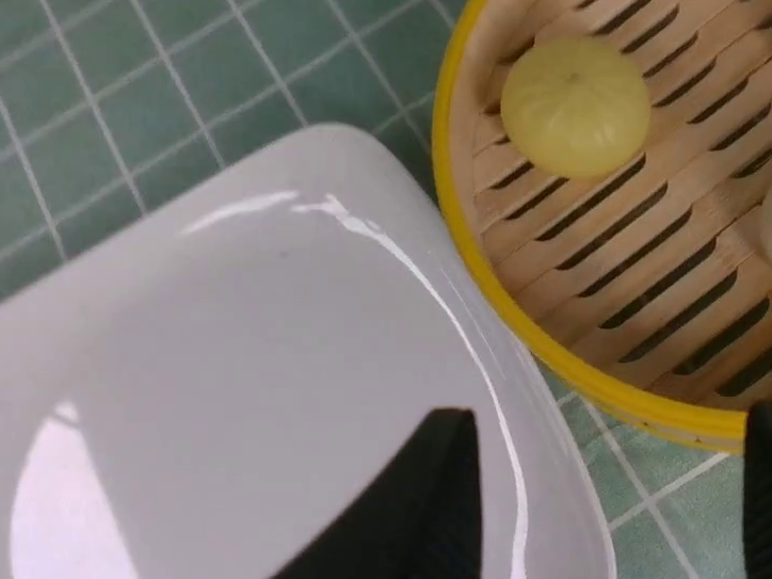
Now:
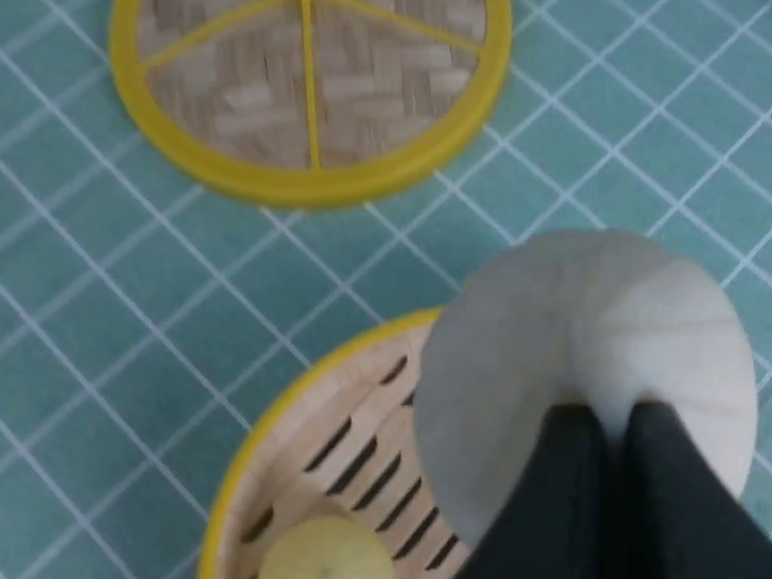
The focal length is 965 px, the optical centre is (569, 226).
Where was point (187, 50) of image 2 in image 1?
out of view
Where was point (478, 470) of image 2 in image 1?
moved
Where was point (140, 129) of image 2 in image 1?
out of view
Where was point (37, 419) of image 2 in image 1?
out of view
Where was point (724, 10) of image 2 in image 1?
out of view
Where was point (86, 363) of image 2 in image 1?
out of view
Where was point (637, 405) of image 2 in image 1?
on the gripper
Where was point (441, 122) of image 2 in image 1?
out of view
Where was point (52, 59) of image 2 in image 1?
out of view
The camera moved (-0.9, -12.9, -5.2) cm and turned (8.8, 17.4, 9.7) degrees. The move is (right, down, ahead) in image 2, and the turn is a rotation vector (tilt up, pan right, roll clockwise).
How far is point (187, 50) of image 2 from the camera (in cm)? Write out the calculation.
Same point in image 1: out of view, so can't triangulate
Depth ≈ 54.4 cm
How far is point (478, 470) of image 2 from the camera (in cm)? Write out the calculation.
Same point in image 1: it moved, so can't triangulate
Depth ≈ 12.1 cm
